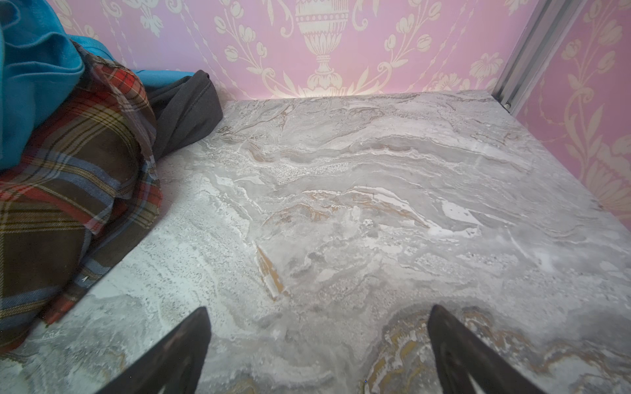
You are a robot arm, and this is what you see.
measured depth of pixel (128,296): 18.5 centimetres
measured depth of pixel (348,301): 17.2 centimetres
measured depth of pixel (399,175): 25.7 centimetres
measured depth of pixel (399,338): 15.5 centimetres
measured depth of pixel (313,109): 36.9 centimetres
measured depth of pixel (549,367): 14.0 centimetres
